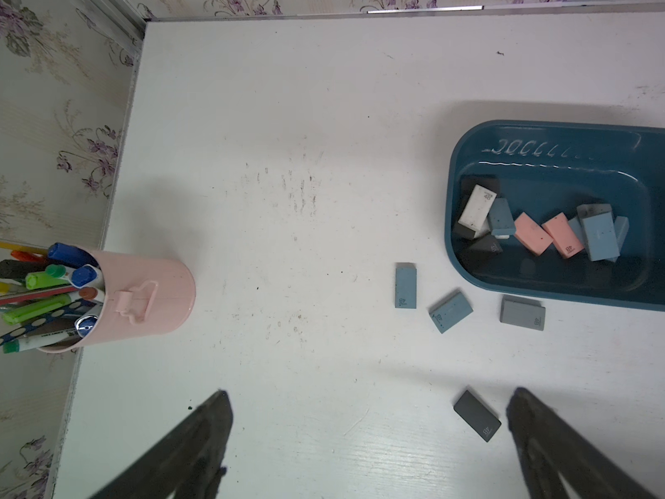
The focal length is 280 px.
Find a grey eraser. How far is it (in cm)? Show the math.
Position in the image: (518, 314)
Edge pixels: (501, 309), (544, 318)
Apparent size = sqrt((544 - 501)^2 + (318 - 309)^2) = 44 px
Actual size ≈ 4.6 cm
Distance from the camera = focal length * actual size / apparent size = 280 * 4.6 / 44 = 29.3 cm
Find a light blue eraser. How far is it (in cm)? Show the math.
Position in the image: (454, 309)
Edge pixels: (434, 323), (466, 301)
Apparent size = sqrt((466 - 434)^2 + (323 - 301)^2) = 39 px
Actual size ≈ 4.4 cm
Distance from the camera = focal length * actual size / apparent size = 280 * 4.4 / 39 = 31.6 cm
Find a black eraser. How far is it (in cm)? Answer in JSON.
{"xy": [468, 406], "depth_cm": 30.6}
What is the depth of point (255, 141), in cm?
39.0
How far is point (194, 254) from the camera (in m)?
0.376
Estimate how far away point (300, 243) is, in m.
0.362
